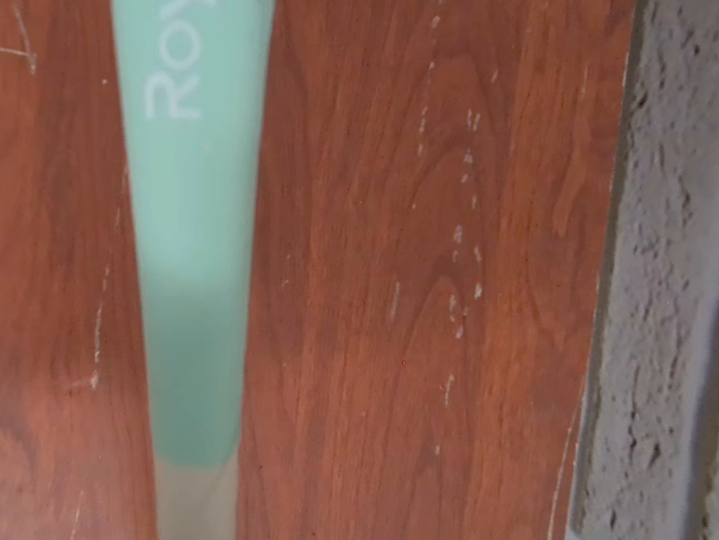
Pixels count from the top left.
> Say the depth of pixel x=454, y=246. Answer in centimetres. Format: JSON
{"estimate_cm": 18.7}
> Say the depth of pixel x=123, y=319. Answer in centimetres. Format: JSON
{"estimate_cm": 12.6}
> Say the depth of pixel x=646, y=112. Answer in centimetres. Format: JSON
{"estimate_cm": 24.8}
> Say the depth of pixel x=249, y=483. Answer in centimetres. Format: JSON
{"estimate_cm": 15.3}
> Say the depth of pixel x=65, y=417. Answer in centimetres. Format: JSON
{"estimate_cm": 12.0}
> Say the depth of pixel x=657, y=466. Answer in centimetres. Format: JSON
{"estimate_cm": 24.1}
